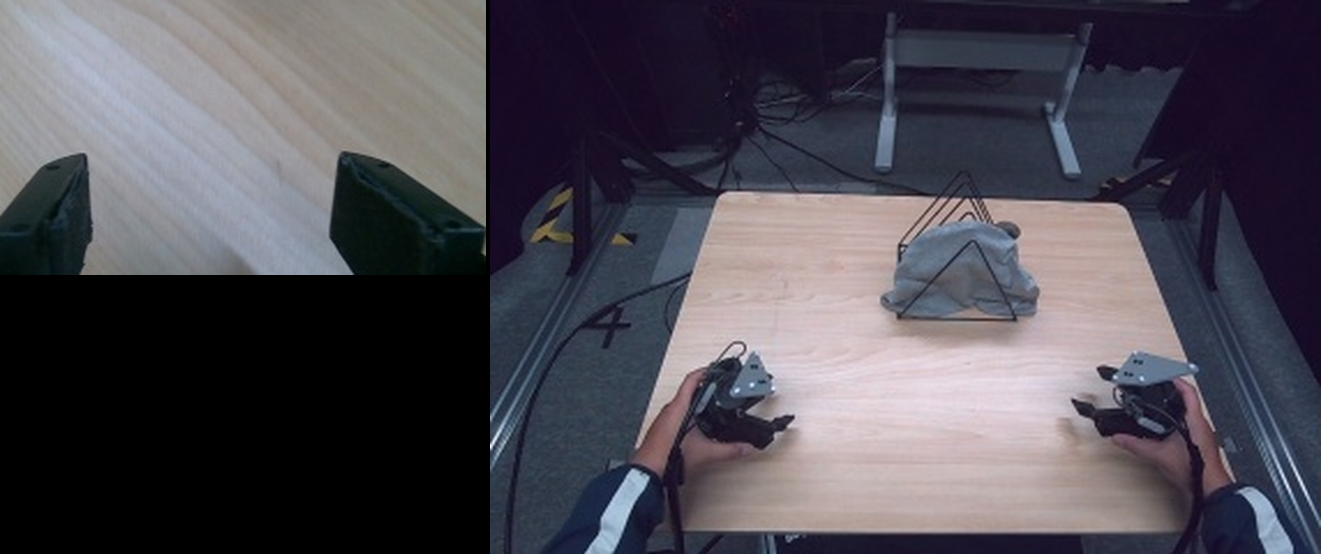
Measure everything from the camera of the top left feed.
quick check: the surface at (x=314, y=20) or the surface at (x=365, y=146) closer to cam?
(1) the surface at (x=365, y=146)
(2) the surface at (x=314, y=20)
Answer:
1
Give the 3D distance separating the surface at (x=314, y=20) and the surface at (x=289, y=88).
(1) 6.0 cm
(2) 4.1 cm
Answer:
2
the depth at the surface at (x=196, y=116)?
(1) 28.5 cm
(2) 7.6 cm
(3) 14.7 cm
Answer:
3
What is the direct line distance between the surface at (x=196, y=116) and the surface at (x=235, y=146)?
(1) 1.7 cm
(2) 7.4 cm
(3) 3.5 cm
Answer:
1
